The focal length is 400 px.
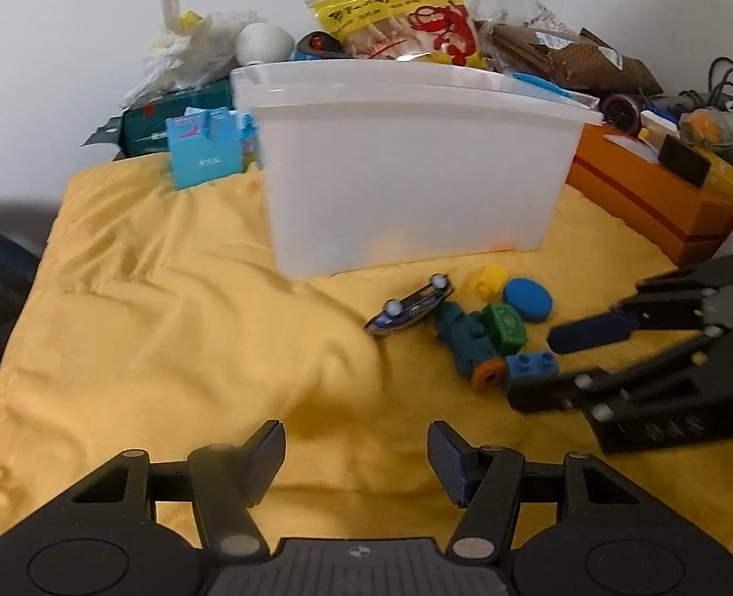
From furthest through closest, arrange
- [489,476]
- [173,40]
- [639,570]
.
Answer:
[173,40], [489,476], [639,570]

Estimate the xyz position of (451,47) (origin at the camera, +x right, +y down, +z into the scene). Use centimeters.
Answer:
(13.5, -40.1, 52.7)

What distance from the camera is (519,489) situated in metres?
0.076

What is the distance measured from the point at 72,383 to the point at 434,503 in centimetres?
21.4

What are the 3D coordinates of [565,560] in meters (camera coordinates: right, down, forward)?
(0.034, 0.042, 0.049)

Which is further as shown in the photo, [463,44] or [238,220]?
[463,44]

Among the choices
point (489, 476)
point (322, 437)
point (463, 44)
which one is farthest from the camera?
point (463, 44)

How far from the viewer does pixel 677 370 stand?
0.362ft

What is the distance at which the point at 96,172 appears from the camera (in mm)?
378

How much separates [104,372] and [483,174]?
282 millimetres

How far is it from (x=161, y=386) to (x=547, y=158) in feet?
1.018

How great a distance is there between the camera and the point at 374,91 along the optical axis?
0.197 m

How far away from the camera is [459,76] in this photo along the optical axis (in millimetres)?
370

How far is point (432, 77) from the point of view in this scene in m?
0.365

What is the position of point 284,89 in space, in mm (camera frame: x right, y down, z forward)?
(-42, -111, 185)

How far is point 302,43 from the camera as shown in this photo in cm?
56.3

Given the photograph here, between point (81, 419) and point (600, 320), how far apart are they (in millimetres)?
294

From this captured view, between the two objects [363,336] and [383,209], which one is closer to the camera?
[363,336]

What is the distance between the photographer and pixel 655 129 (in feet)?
1.403

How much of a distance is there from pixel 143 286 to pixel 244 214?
0.122m

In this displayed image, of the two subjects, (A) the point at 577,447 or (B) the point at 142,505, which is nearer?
(B) the point at 142,505

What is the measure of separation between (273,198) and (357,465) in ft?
0.549

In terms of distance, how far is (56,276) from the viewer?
0.246 m
